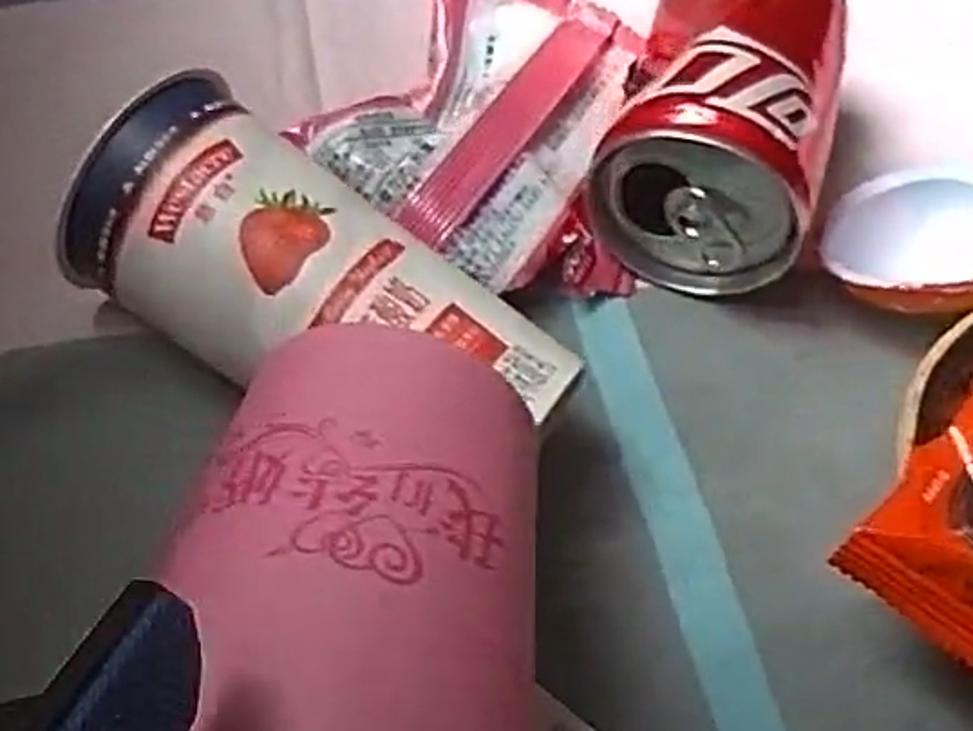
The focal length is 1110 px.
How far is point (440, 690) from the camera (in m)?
0.14
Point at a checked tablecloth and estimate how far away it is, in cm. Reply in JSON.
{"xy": [888, 695], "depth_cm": 23.4}
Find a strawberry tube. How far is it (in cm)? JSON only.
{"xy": [292, 265], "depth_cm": 21.1}
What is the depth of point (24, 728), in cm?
7.9
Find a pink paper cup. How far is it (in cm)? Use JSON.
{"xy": [364, 590], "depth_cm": 13.9}
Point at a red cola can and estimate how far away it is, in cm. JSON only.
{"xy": [722, 116], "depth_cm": 25.1}
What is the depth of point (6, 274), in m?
0.25
